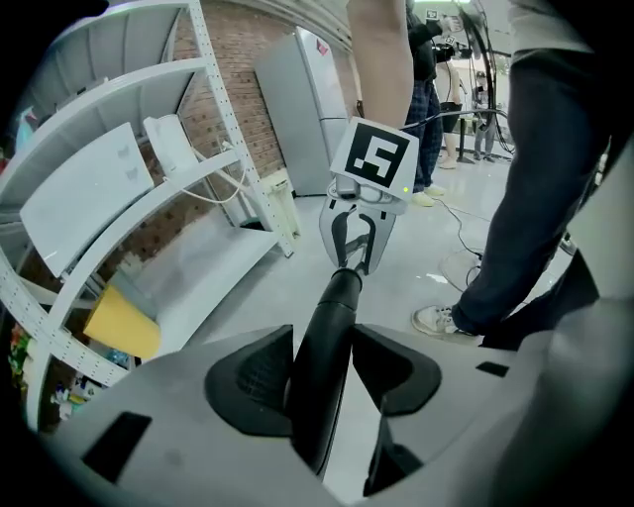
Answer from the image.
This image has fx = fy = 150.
Which is nearest the camera out of point column 363, row 270 and point column 415, row 140?
Point column 415, row 140.

From where the camera sits, does point column 245, row 194 lie nearer than point column 320, row 156?
Yes.

What's the camera depth reading for point column 420, row 269? Roughly is fine. Write numbers in words.
Fifty-seven centimetres.

From the camera's point of view, is point column 429, row 366 or point column 227, row 222 farther away?
Point column 227, row 222.

